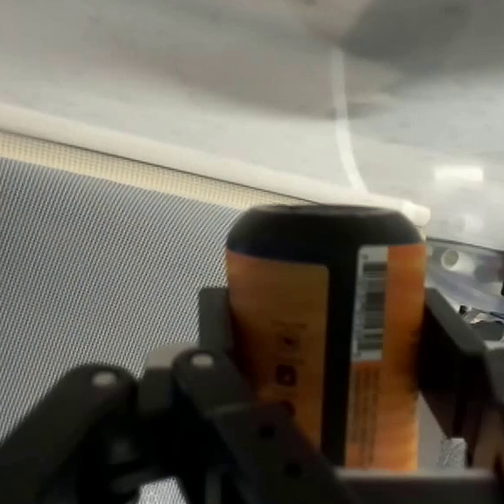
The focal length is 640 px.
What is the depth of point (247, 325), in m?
0.147
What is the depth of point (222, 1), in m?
0.105
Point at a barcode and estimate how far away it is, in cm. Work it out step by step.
Location: (374, 254)
Opposite edges: (366, 360), (372, 247)
Size in the image = √((372 − 366)² + (360 − 247)²) = 113 px
Real size ≈ 2.5 cm
Distance = focal length × real size ÷ size in the image = 640 × 2.5 ÷ 113 = 14.2 cm
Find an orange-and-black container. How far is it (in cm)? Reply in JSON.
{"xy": [323, 260], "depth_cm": 13.7}
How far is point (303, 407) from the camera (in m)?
0.144
